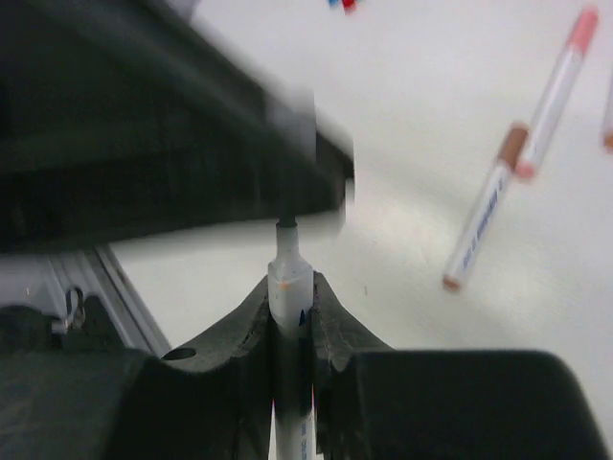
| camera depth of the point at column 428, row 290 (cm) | 26.6 |
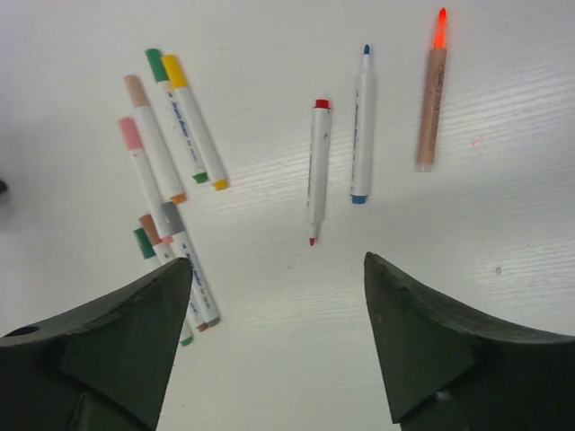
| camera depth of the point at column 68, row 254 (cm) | 38.5 |
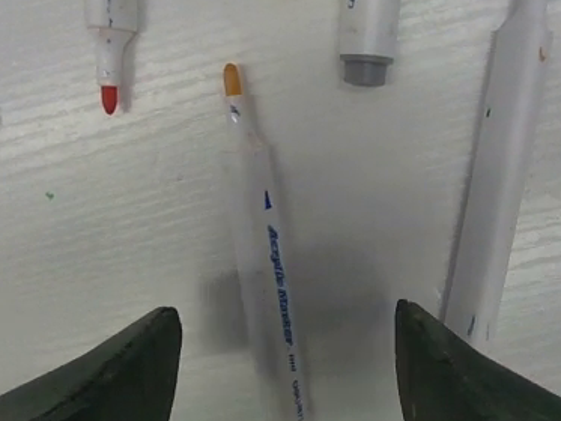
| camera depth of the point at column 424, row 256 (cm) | 15.5 |
